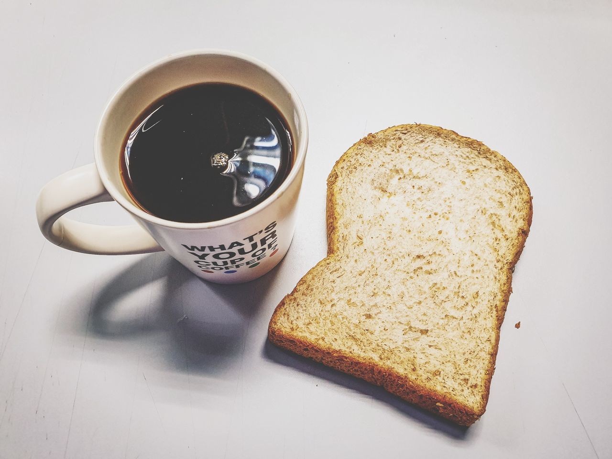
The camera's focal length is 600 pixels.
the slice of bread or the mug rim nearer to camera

Looks like the mug rim.

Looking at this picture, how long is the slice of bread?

My estimate is 0.135m.

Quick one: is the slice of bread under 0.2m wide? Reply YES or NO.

YES

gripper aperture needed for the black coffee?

It measures about 0.073m.

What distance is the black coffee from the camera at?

The black coffee sits about 0.257m away.

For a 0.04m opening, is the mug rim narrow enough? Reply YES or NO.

NO

